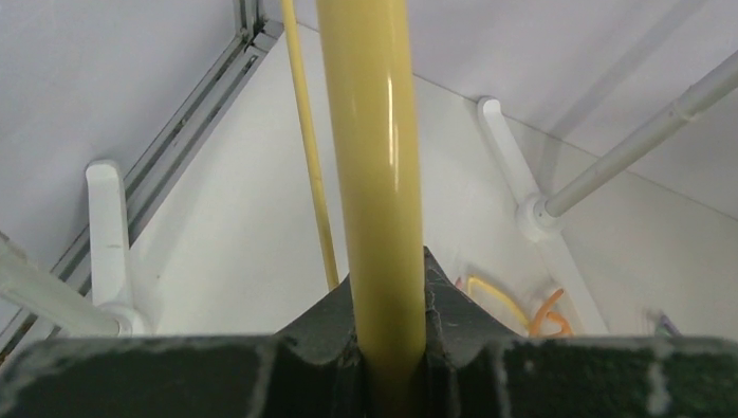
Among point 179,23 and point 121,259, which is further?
point 179,23

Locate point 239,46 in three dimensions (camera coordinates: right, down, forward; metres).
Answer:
(-0.186, -0.236, 0.666)

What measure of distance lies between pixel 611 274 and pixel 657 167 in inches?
7.28

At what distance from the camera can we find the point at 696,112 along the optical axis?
350mm

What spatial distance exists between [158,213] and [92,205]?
6.1 centimetres

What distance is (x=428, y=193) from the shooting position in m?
0.58

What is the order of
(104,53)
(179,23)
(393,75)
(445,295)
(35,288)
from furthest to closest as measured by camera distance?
(179,23) → (104,53) → (35,288) → (445,295) → (393,75)

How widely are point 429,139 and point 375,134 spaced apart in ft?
1.84

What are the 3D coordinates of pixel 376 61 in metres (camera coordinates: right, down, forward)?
(0.001, -0.020, 0.063)

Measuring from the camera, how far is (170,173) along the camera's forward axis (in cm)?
55.3

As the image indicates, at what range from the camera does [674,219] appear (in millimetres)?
626

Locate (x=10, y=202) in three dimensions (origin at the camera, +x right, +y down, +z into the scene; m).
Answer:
(-0.313, -0.006, 0.418)

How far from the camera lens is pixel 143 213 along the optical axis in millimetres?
523

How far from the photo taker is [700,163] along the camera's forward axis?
58.7 centimetres

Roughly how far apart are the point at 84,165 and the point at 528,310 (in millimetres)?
515

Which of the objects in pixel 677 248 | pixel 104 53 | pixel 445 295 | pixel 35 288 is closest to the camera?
pixel 445 295

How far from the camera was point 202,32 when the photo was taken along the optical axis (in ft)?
1.93

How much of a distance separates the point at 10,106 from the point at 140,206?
17.3 centimetres

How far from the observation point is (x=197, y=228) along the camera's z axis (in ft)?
1.69

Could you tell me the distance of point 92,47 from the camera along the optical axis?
1.393 ft

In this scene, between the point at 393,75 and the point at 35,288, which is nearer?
the point at 393,75

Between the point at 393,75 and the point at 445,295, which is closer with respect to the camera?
the point at 393,75

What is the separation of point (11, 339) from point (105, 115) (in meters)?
0.24
